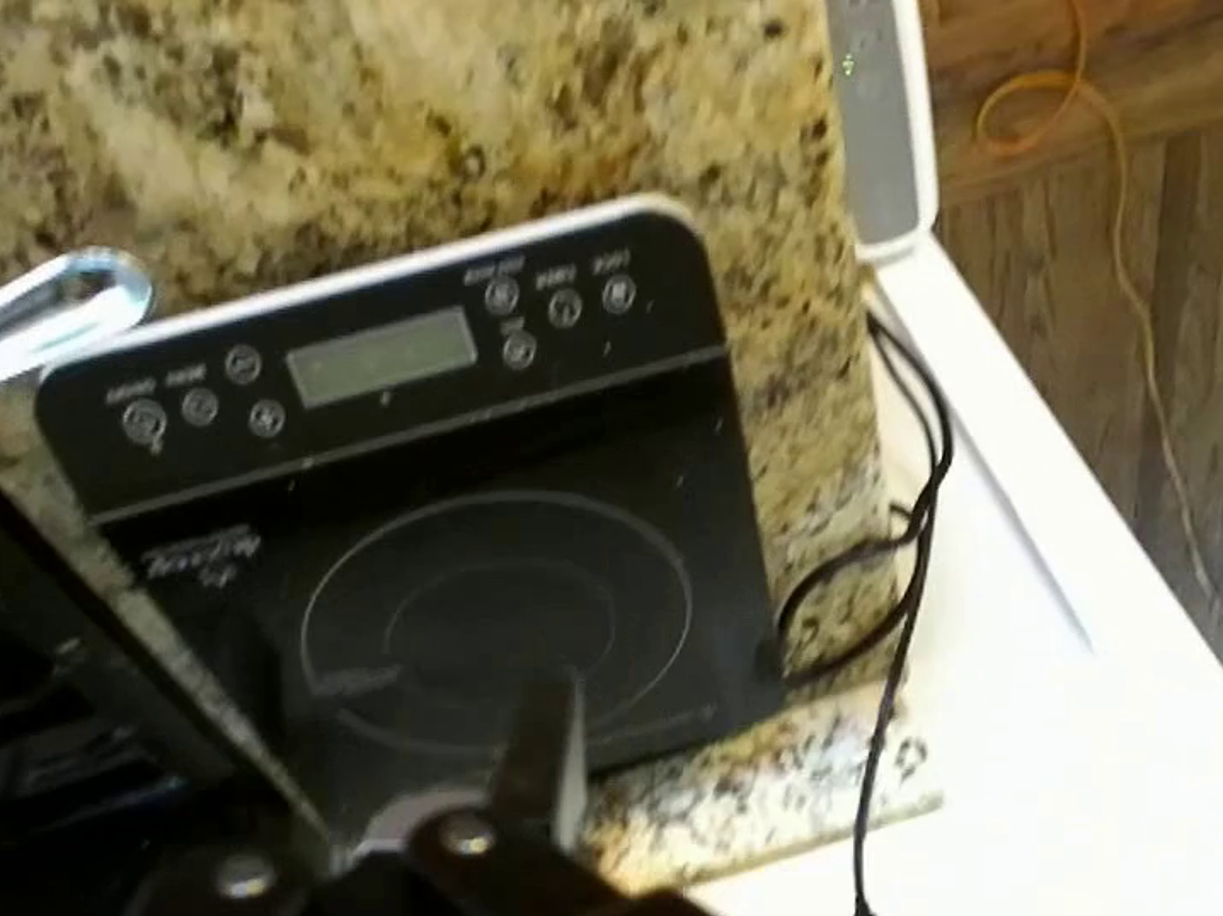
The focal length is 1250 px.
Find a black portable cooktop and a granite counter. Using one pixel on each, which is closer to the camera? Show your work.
Black portable cooktop: at (496, 581), depth ≈ 61.6 cm
Granite counter: at (360, 120), depth ≈ 53.5 cm
Comparison: 53.5 < 61.6
Answer: granite counter
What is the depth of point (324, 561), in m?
0.585
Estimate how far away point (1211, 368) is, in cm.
218.9
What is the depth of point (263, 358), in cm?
55.4
